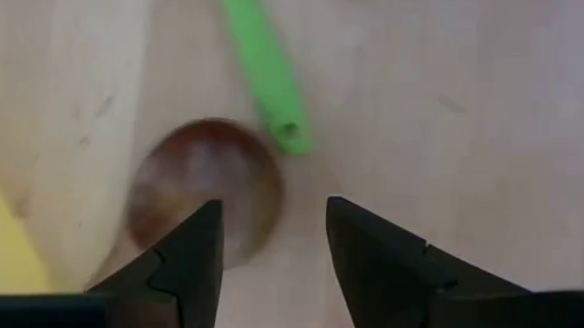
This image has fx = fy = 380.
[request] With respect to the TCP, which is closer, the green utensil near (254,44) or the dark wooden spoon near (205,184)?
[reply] The dark wooden spoon
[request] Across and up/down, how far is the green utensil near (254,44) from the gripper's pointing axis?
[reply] Left 0.1 inches, then up 1.6 inches
